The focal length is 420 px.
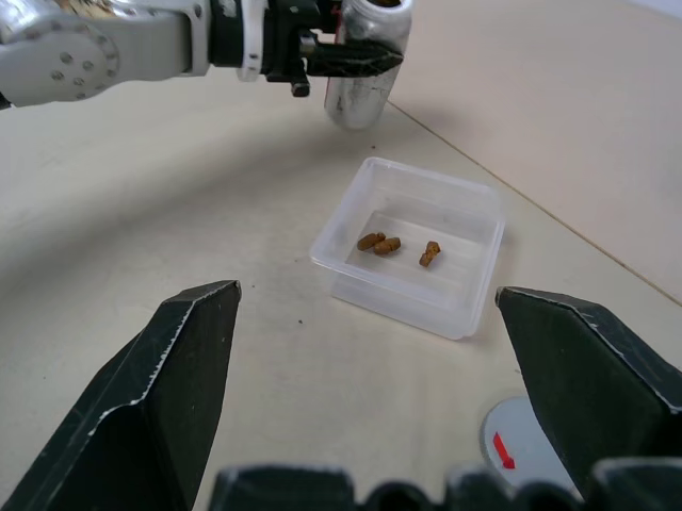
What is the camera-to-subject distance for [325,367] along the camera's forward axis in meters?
0.251

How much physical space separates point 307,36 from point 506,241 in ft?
0.675

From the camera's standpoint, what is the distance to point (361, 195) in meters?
0.322

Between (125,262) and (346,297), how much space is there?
0.161 metres

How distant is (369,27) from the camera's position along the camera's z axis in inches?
11.74

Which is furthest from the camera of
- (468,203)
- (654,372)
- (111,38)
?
(468,203)

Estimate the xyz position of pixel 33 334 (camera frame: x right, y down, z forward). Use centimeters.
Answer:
(-19.0, 5.0, 26.1)

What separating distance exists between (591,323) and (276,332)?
214 millimetres

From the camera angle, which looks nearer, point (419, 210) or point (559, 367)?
point (559, 367)

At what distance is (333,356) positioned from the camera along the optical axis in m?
0.256

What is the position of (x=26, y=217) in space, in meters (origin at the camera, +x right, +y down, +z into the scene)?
(-0.242, -0.029, 0.325)

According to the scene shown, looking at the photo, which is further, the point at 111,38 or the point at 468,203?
the point at 468,203

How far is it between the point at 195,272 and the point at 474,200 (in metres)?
0.212

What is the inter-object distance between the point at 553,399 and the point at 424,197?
0.269 metres

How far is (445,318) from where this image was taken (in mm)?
272

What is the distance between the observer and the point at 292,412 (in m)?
0.234

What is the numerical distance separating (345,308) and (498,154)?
0.698 feet

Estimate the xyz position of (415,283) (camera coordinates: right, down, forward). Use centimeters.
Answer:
(5.4, 1.9, 28.8)

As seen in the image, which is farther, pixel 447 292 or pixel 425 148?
pixel 425 148

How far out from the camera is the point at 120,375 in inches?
2.41

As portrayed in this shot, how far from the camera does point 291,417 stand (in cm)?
23.2

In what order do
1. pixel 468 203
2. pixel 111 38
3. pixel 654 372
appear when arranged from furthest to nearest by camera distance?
pixel 468 203
pixel 111 38
pixel 654 372

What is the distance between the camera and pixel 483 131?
1.311 ft
